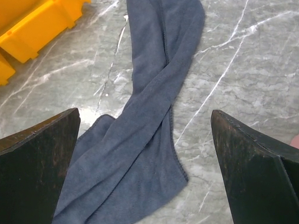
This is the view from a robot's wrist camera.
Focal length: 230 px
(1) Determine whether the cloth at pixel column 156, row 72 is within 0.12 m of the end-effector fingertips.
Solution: No
